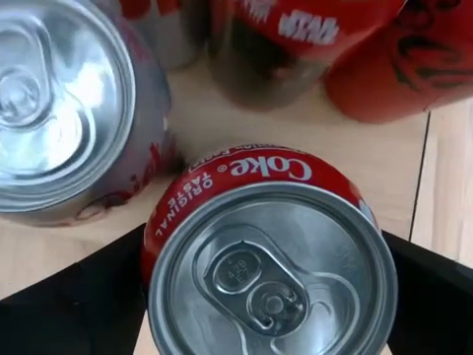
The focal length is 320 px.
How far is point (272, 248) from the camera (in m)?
0.074
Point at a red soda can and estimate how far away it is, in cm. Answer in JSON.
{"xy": [280, 38], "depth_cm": 10.0}
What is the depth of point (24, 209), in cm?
7.4
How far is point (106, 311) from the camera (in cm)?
6.9
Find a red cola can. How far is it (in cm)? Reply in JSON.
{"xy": [271, 282], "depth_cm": 7.4}
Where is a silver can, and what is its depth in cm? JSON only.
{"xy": [43, 97], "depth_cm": 7.5}
